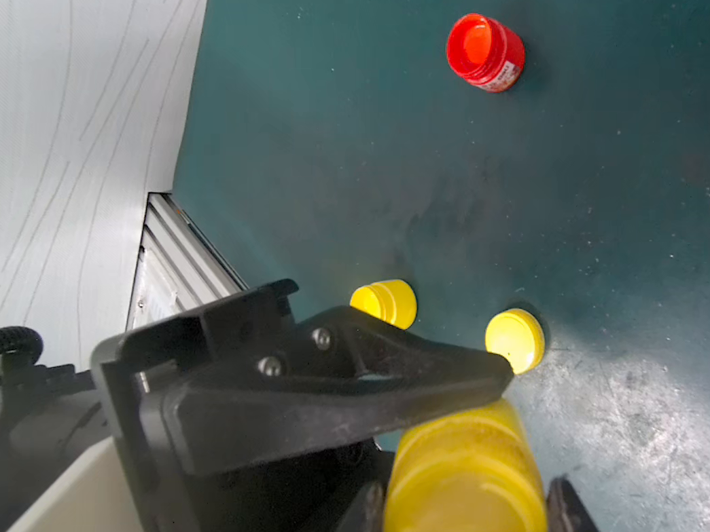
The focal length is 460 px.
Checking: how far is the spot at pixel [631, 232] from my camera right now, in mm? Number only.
203
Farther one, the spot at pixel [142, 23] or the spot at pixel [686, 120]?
spot at pixel [142, 23]
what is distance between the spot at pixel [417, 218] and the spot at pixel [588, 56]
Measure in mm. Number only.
141
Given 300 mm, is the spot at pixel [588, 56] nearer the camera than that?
Yes.
